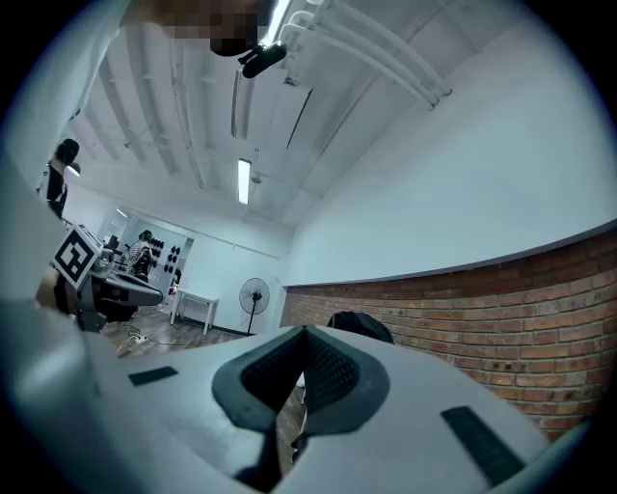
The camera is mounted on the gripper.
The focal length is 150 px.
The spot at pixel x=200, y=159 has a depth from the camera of 254 centimeters.
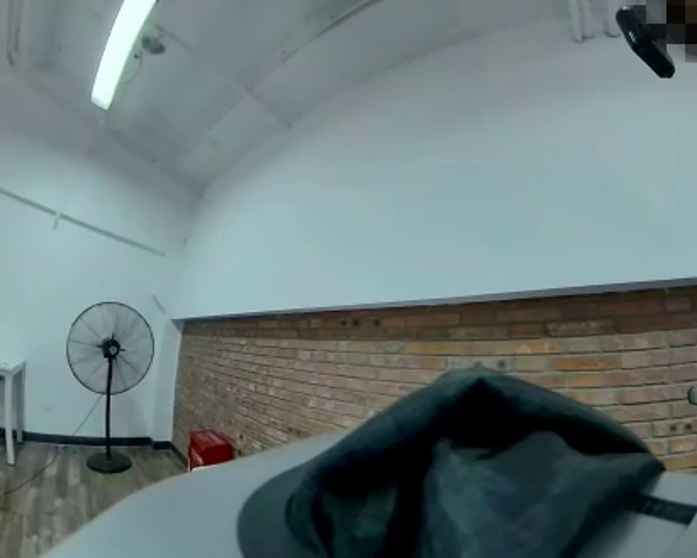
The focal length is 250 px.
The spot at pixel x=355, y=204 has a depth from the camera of 126 centimeters.
